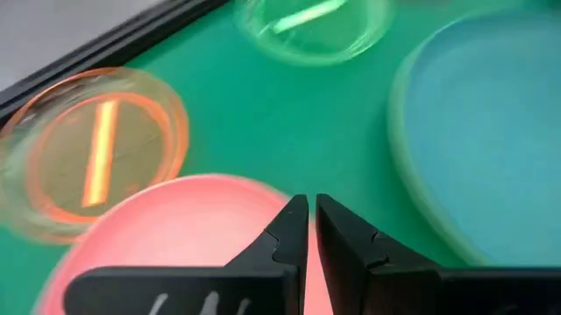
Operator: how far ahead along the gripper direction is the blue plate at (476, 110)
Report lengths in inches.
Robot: 5.9 in along the approach axis.
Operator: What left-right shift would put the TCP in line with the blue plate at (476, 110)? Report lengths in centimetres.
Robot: 15.9 cm right.
